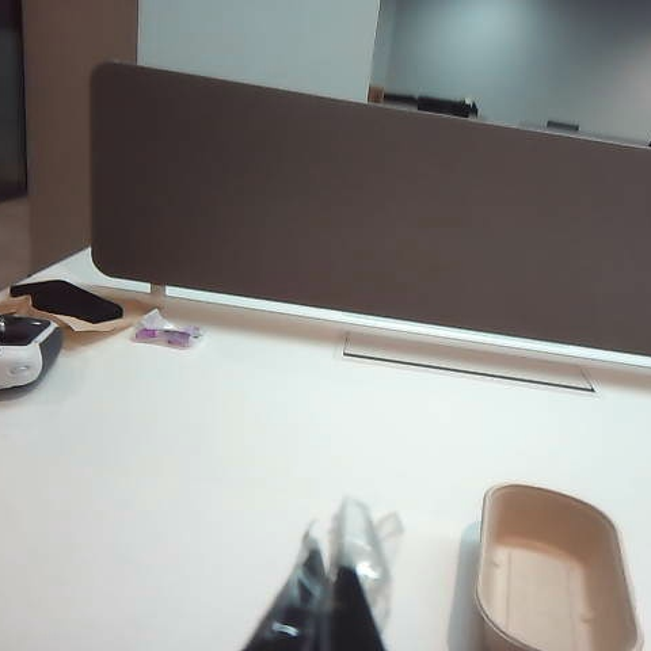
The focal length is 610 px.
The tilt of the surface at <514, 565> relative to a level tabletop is 3 deg.
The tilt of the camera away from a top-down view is 69 deg.
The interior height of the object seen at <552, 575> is 0.05 meters.
